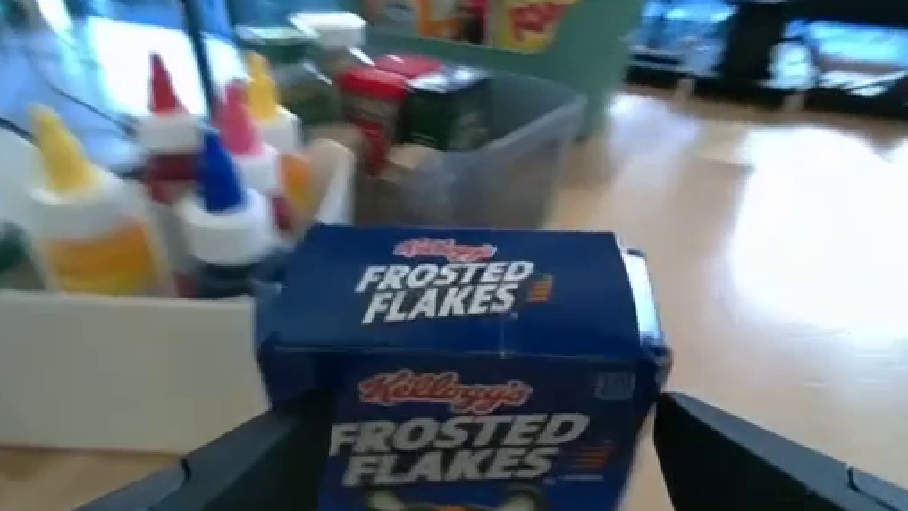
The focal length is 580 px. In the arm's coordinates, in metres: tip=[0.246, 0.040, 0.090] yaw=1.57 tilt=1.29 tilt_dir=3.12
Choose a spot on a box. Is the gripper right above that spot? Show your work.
Box: at (460, 417)
Going straight down, the gripper lands at: (491, 415)
Error right in the image ≈ -0.006 m
Error up in the image ≈ 0.001 m
Image right, in the arm's axes = (cos(yaw), sin(yaw)) = (cos(1.57), sin(1.57)) = (0.001, 1.000)
Image up, in the arm's axes = (-sin(yaw), cos(yaw)) = (-1.000, 0.001)
Move = error right · image right + error up · image up = -0.006 · (0.001, 1.000) + 0.001 · (-1.000, 0.001) = (-0.001, -0.006) m
Goal = tip + move = (0.246, 0.040) + (-0.001, -0.006) = (0.245, 0.034) m
Distance to move = √((-0.001)² + (-0.006)²) = 0.006 m
Lined up (within 0.02 m)? 0.006 < 0.02, so yes
